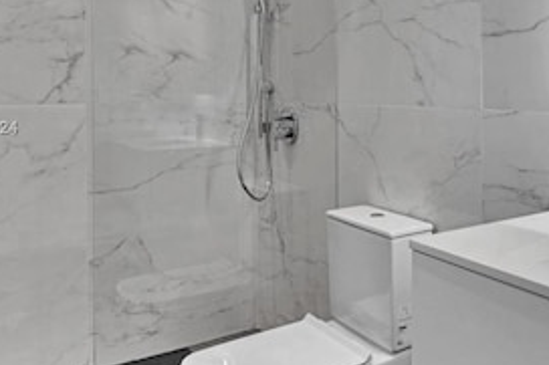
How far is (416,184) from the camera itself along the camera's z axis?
1971 millimetres

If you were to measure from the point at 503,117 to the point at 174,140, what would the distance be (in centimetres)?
115

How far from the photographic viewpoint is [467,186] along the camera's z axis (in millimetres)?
1767

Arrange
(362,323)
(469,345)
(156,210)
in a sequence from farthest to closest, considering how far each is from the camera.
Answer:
1. (156,210)
2. (362,323)
3. (469,345)

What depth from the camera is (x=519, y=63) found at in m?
1.55

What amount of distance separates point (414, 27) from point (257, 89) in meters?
0.66

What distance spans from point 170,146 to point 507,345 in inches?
58.4

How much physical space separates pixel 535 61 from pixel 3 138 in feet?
6.37

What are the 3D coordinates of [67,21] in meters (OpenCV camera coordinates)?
(-0.73, -0.60, 2.50)

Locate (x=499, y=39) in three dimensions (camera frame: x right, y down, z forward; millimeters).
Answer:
(599, -383, 1602)

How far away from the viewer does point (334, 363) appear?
175 centimetres

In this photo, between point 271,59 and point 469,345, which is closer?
point 469,345

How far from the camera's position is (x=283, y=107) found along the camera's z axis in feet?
7.84

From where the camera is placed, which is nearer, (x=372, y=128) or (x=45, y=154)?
(x=372, y=128)

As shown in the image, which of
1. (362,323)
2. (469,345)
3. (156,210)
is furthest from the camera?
(156,210)

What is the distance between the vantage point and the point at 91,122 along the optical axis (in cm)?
234

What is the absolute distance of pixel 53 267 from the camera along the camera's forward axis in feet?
8.53

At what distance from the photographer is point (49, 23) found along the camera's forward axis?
99.5 inches

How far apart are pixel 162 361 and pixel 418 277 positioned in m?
1.35

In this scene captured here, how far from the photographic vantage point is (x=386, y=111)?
2.10m

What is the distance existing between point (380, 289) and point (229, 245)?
74cm

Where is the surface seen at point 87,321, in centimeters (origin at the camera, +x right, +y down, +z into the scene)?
(-65, 50, 257)

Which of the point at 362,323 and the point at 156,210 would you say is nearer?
the point at 362,323
